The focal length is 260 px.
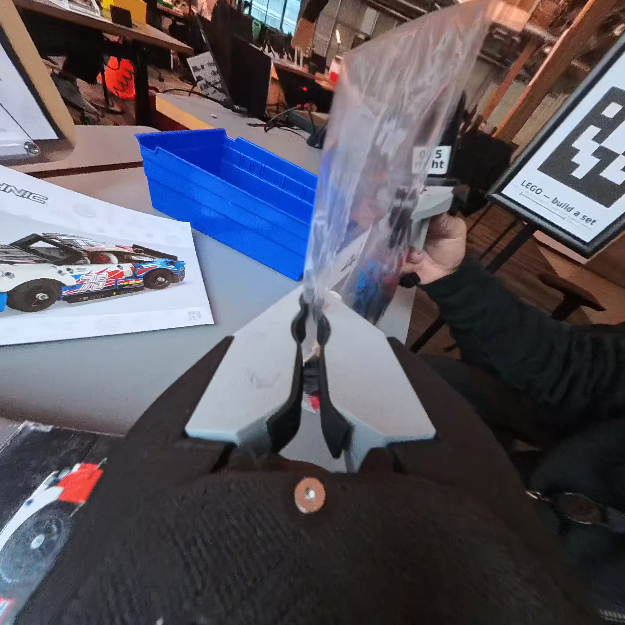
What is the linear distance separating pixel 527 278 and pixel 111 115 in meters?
4.658

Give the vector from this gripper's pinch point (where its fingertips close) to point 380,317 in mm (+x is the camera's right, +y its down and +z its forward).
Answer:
(52, 19, 48)

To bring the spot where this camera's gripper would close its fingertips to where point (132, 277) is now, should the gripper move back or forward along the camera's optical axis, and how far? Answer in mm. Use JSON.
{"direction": "forward", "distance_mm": 150}

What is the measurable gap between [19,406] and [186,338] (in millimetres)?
126

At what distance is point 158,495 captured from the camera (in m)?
0.053

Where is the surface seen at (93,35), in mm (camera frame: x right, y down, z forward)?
(-1116, -1411, 1335)

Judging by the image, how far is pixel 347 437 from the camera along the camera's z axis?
71 mm

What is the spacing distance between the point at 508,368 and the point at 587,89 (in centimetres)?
56.9

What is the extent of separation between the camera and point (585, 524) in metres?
0.235

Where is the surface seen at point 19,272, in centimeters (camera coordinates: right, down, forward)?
(-27.3, -3.8, 24.5)

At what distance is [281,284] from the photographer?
0.403m

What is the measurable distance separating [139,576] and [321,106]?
5172mm

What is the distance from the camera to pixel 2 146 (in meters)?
0.272

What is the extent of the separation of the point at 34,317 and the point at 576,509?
0.524 metres

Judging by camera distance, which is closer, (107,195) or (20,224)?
(20,224)

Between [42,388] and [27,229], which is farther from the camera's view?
[27,229]

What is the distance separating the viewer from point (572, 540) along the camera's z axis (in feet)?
0.763

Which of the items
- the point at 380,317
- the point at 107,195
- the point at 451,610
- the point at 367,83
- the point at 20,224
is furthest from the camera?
the point at 107,195

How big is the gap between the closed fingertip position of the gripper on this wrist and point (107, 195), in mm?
435

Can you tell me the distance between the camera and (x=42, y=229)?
0.889ft

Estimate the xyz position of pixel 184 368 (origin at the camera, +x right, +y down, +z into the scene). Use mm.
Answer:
(-126, 55, 257)

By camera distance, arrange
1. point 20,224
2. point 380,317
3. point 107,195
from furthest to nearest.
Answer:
point 107,195, point 20,224, point 380,317

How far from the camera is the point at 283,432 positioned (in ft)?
0.238

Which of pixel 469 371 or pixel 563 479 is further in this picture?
pixel 469 371

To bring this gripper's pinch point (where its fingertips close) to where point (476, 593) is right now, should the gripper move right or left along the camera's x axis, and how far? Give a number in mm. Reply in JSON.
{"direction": "right", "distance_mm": 25}

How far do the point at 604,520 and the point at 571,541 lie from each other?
1.33 inches

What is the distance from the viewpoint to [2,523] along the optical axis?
0.107 m
